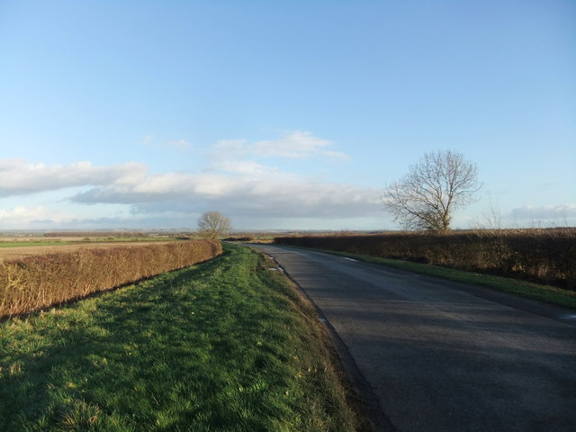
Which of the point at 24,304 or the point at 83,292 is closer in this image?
the point at 24,304

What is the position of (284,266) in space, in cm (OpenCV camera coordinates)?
(-19, 301, 2069)

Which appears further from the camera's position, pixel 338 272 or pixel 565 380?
pixel 338 272

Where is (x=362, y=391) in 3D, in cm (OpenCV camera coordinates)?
(89, 211, 420)

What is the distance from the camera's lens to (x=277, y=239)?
7888 centimetres

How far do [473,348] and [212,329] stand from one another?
14.3 feet

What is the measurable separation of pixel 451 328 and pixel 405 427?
3939 mm

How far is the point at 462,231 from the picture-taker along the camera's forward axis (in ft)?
70.6

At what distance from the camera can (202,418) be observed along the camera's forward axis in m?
3.25

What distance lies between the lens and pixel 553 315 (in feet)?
25.5

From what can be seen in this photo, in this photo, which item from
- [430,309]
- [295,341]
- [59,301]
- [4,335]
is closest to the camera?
[295,341]

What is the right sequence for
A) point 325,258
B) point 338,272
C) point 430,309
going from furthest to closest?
point 325,258 > point 338,272 > point 430,309

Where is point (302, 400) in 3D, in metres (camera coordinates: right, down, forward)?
(0.15, 1.89, 3.59)

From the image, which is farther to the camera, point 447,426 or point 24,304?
point 24,304

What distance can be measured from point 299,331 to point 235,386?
241 centimetres

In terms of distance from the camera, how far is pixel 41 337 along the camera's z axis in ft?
21.6

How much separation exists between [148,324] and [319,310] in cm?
396

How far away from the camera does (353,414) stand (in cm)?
359

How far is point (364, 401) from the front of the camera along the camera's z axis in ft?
12.9

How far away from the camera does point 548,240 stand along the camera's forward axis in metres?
14.2

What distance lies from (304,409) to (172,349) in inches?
101

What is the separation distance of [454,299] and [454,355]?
16.3 feet

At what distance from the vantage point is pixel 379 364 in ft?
16.7
